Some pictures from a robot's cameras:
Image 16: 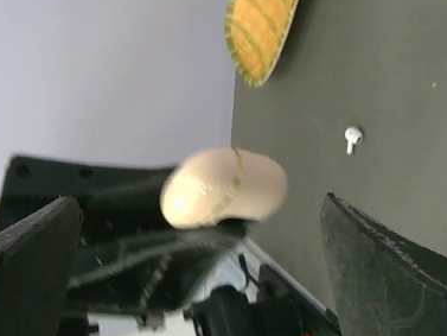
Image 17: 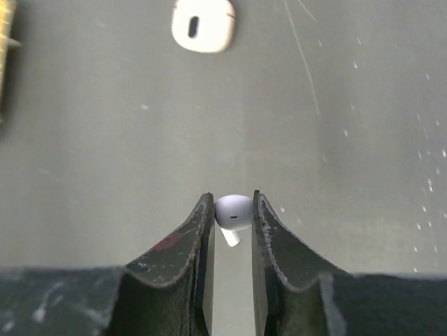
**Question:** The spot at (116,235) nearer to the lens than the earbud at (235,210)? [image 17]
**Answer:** no

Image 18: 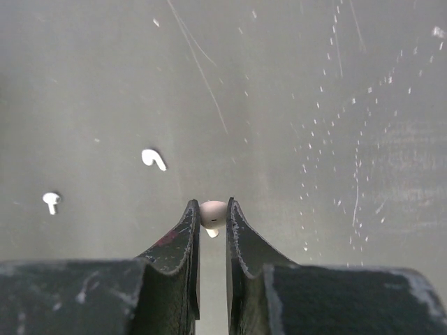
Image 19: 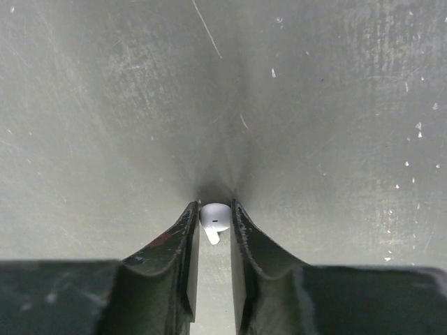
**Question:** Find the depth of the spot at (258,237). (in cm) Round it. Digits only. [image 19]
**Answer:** 9

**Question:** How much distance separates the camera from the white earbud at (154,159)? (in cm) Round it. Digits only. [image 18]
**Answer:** 32

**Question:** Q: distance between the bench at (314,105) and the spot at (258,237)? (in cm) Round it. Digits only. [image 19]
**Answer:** 6

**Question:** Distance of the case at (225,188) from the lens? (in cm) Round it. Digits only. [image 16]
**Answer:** 18

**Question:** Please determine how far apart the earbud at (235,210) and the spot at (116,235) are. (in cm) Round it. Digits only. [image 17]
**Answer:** 27

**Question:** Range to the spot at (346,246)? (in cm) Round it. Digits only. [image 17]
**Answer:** 25

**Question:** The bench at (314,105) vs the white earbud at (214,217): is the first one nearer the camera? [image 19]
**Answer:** yes

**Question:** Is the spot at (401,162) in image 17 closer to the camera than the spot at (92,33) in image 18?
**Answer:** yes

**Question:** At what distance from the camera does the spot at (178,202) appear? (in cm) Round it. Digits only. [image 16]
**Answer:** 19

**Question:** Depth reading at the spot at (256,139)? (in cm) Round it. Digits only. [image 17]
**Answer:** 28

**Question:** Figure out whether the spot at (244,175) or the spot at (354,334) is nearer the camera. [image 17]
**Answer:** spot at (354,334)

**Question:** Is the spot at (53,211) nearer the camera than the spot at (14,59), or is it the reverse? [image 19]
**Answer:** spot at (14,59)

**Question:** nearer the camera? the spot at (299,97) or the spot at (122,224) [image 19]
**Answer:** spot at (299,97)

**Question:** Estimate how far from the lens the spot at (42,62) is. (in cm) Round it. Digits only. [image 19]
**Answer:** 12

